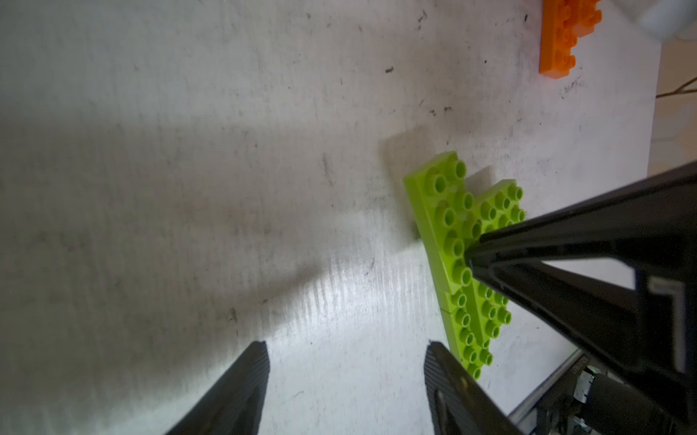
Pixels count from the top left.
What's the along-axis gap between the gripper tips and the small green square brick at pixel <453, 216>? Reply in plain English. For the fingertips to be even with the small green square brick at pixel <453, 216>, the arm must advance 6.5 centimeters.
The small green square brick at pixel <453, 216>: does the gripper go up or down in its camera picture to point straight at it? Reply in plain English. In the gripper's camera frame, the direction toward the small green square brick at pixel <453, 216> is up.
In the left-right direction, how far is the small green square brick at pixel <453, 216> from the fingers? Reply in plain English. The arm's lateral step to align the jaws with the small green square brick at pixel <453, 216> is 6.3 centimeters to the right.
